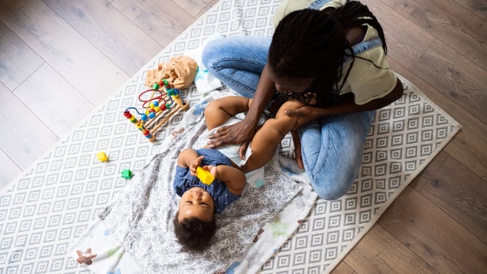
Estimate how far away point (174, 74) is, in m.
1.509
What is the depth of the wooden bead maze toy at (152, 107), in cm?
148.1
